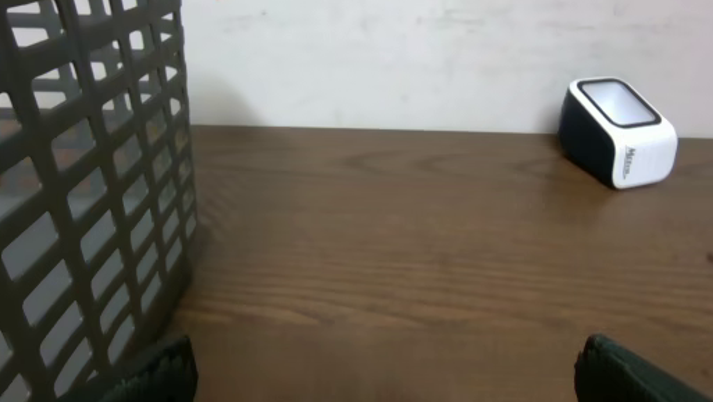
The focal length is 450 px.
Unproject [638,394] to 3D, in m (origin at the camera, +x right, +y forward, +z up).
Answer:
(0.045, 0.069, -0.031)

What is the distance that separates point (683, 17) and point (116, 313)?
0.67 meters

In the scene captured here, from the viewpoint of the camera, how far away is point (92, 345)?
0.22 m

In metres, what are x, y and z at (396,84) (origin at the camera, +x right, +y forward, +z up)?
(0.055, 0.609, 0.158)

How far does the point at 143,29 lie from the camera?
0.846ft

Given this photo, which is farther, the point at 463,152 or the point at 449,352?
the point at 463,152

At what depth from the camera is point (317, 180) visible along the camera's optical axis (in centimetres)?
51.0

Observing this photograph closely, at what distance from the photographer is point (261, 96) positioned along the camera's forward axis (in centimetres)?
63.8

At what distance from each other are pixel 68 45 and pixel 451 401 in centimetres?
26.4

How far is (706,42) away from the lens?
1.773 ft

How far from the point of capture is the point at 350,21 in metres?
0.57

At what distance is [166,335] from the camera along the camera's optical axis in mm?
319

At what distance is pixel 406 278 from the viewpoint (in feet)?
1.20

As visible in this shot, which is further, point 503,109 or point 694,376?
point 503,109

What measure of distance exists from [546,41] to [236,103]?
426mm

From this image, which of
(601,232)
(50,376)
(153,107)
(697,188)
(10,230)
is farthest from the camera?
(697,188)

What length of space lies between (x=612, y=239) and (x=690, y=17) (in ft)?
1.11

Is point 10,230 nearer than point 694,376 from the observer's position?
Yes

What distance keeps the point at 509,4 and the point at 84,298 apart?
0.54 m

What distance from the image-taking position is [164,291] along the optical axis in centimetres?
30.7

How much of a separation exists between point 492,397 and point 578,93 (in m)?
0.38

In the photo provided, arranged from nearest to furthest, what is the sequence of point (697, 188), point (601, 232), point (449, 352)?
point (449, 352), point (601, 232), point (697, 188)

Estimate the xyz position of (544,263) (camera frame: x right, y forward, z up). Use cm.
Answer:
(16.1, 37.9, -5.4)
